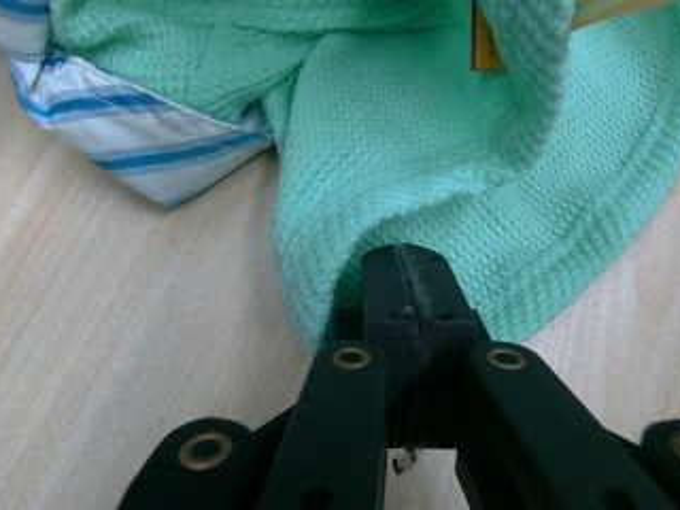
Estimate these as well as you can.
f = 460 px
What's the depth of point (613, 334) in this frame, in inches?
4.5 in
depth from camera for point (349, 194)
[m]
0.092 m
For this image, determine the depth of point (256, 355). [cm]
10.9 cm
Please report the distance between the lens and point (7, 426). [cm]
10.2 cm
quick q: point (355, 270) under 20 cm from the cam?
Yes
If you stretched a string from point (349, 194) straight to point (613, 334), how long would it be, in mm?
79 mm
